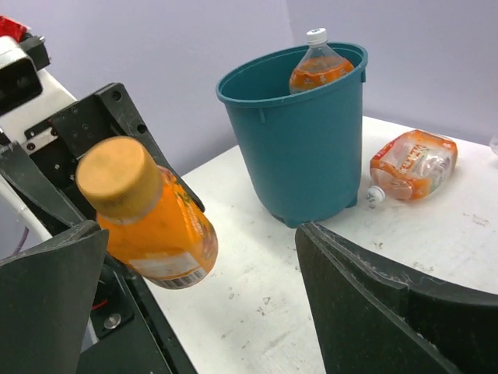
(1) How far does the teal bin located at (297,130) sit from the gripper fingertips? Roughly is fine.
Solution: around 39 cm
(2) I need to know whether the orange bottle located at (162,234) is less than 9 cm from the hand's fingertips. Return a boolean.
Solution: true
